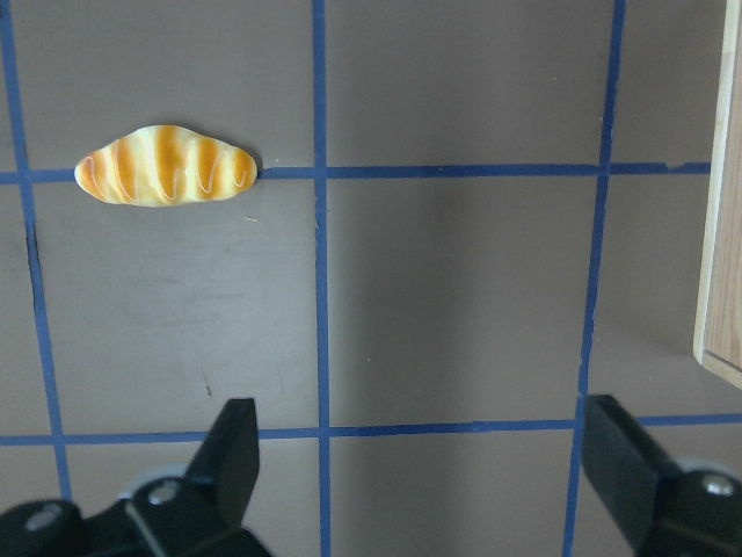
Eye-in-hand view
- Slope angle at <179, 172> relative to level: 2°
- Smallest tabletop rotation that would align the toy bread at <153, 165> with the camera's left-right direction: 0°
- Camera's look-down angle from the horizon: 76°
